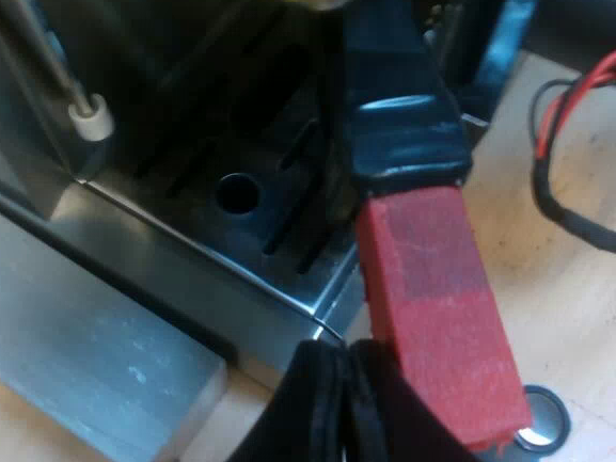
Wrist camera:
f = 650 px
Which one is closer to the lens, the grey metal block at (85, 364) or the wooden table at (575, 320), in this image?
the grey metal block
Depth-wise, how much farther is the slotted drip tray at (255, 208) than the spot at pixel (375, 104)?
12.3 centimetres
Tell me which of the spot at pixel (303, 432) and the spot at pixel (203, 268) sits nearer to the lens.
the spot at pixel (303, 432)
